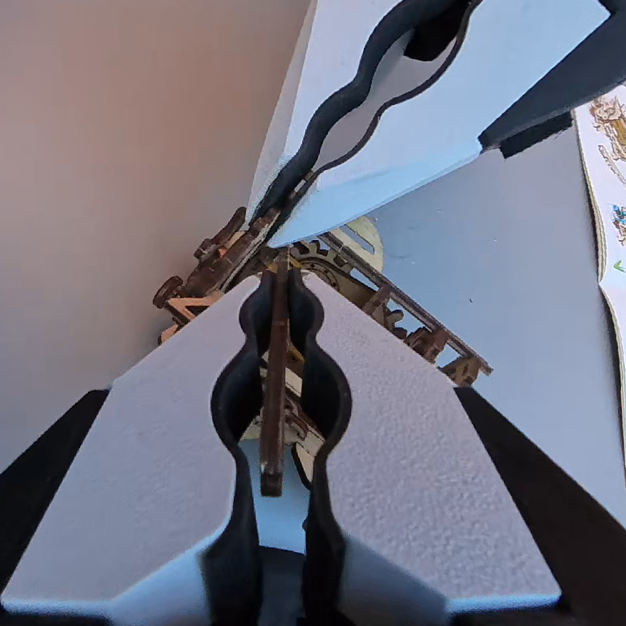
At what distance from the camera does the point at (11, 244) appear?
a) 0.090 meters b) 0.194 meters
b
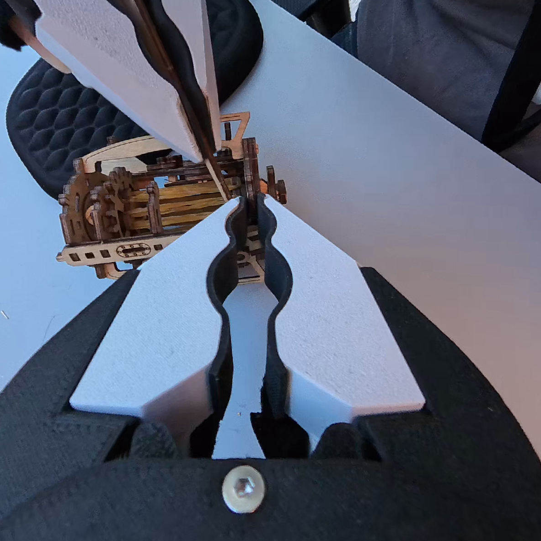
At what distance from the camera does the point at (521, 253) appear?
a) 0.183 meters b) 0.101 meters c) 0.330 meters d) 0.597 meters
a
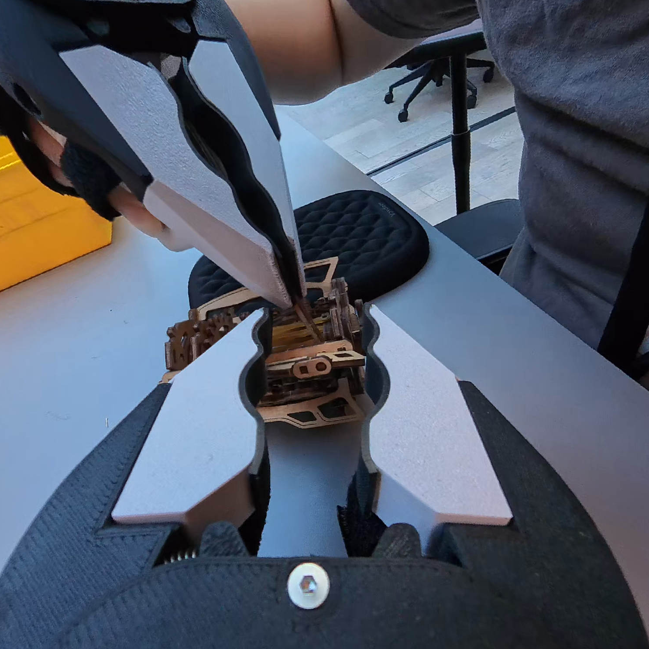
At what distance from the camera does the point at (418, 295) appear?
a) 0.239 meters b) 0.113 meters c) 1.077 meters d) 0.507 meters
a
